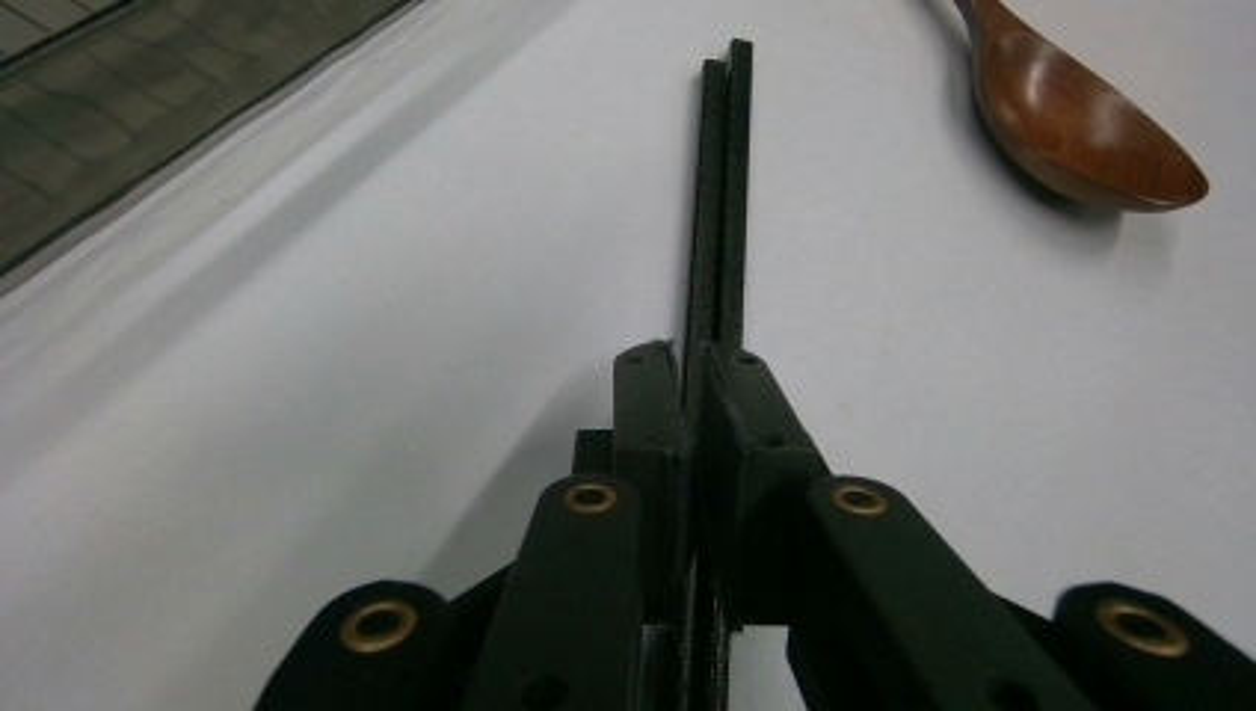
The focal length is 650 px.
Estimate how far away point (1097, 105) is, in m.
0.164
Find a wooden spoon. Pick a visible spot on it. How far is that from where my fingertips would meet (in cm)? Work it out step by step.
Where the fingertips would meet: at (683, 398), depth: about 11.4 cm
Wooden spoon: at (1070, 128), depth: about 15.9 cm
Ahead = object depth - fingertip depth = 15.9 - 11.4 = 4.5 cm
Right of the fingertips: about 10.1 cm
Down from the fingertips: about -6.4 cm
Distance = sqrt(ahead^2 + right^2 + down^2) = sqrt(4.5^2 + 10.1^2 + (-6.4)^2) = 12.8 cm
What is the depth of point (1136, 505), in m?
0.129
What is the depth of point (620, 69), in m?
0.168
